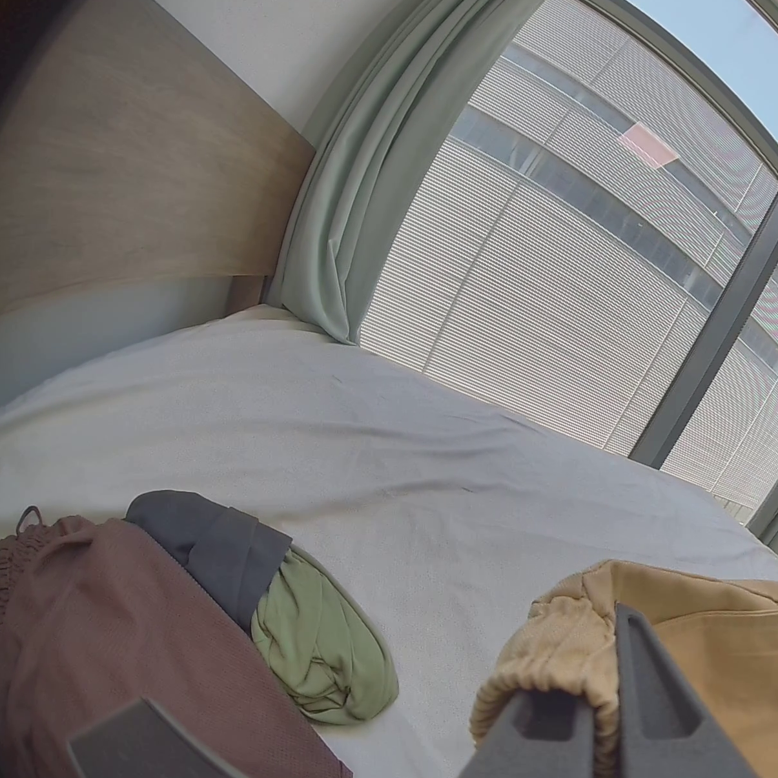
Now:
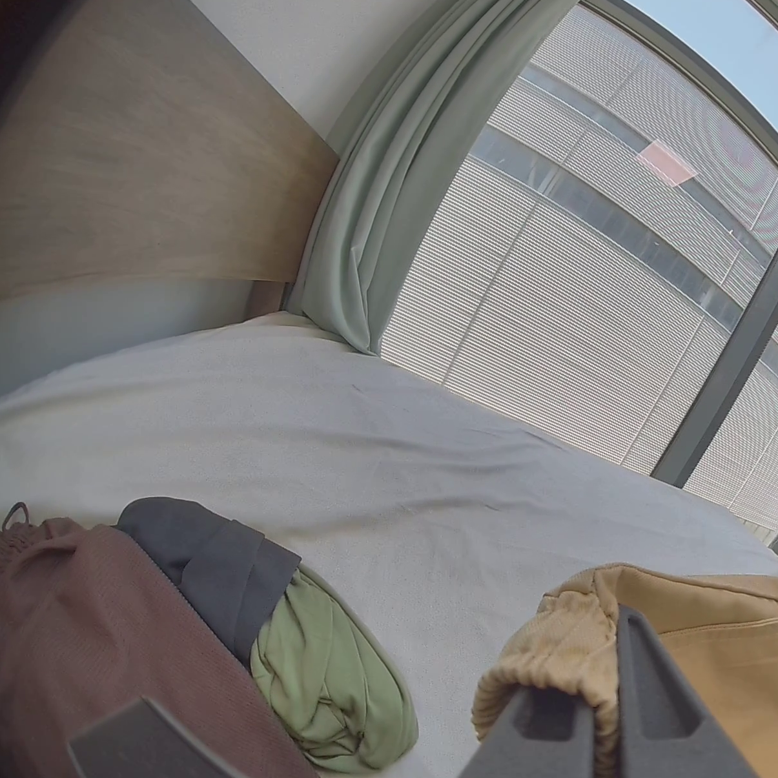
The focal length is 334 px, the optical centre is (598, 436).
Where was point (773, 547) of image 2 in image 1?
[751, 526]
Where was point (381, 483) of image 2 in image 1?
[364, 469]
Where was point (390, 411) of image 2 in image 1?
[372, 398]
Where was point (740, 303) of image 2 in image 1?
[721, 284]
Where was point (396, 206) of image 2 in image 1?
[374, 194]
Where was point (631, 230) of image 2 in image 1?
[611, 212]
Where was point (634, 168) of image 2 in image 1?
[617, 149]
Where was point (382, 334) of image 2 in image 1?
[360, 323]
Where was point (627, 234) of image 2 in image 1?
[606, 217]
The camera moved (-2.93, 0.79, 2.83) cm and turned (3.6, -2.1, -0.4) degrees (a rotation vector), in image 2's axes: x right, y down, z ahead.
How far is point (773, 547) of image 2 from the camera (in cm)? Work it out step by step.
Match in image 1: (751, 526)
Lens distortion: too large to triangulate
Depth ≈ 180.3 cm
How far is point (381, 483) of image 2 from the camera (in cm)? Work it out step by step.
Match in image 1: (364, 469)
Lens distortion: too large to triangulate
Depth ≈ 40.3 cm
